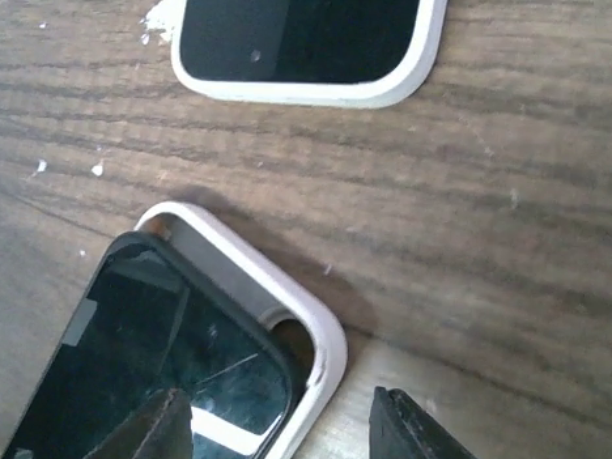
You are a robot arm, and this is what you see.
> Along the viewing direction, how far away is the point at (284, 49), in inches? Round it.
5
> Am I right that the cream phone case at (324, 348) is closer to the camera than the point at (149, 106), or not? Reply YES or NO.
YES.
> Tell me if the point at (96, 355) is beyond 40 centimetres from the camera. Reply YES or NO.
NO.
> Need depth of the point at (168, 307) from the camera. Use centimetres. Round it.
13
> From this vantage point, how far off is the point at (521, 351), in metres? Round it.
0.11
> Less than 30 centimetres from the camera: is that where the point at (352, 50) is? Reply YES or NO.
YES.
